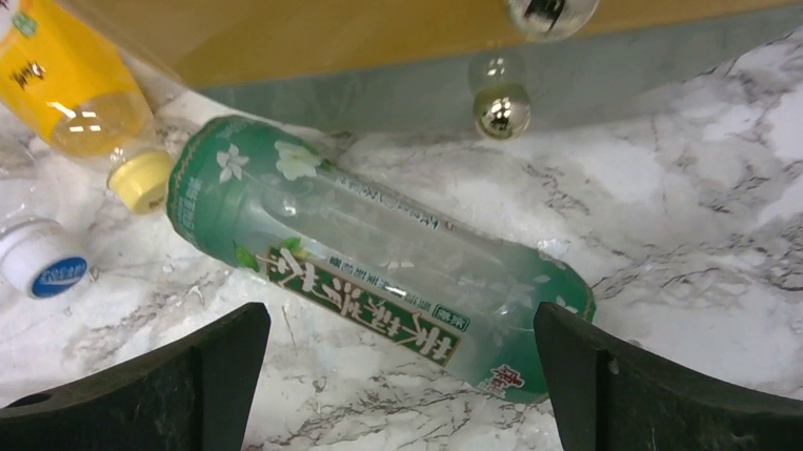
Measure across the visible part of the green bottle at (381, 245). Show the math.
True span ≈ 5.5 cm
Edges: (345, 318), (405, 198)
Apparent span = √((405 − 345)² + (318 − 198)²) = 134 px
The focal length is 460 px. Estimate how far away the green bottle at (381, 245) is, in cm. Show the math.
Depth = focal length × true span / apparent span = 460 × 5.5 / 134 = 18.9 cm
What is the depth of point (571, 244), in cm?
23.2
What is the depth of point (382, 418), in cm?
23.2
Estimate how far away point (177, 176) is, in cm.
18.0
